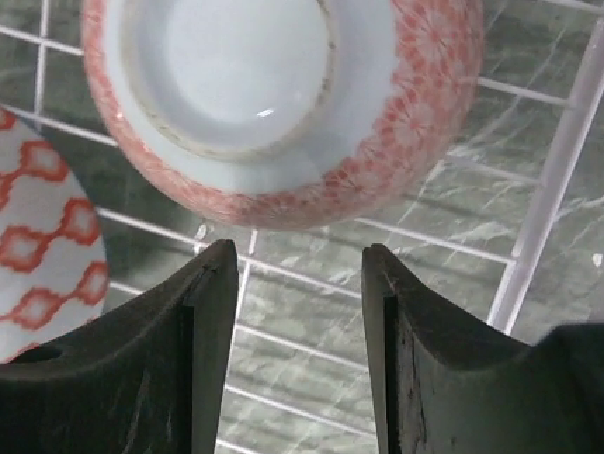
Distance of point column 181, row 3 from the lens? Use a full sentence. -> Looking through the camera, point column 181, row 3 is about 11.6 cm away.
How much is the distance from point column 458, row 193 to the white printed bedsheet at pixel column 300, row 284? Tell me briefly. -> There isn't a white printed bedsheet in this view.
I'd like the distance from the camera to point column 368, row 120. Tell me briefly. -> The depth at point column 368, row 120 is 12.1 cm.
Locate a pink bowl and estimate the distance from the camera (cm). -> column 281, row 37, 11.4 cm
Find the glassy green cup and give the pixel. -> I'd need a view that shows the glassy green cup, and this one doesn't.
